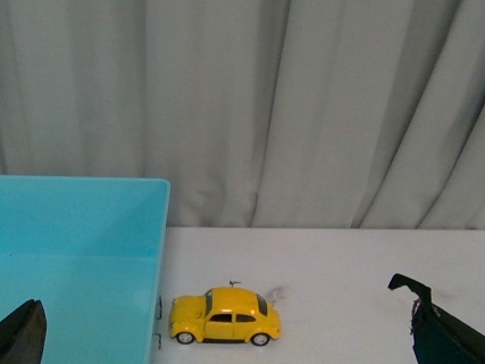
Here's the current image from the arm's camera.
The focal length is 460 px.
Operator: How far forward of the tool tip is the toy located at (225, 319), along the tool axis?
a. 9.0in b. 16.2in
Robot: a
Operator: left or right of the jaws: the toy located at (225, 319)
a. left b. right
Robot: b
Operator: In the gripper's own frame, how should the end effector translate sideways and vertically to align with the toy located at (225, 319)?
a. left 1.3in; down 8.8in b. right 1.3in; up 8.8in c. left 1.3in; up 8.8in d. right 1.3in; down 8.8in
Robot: d
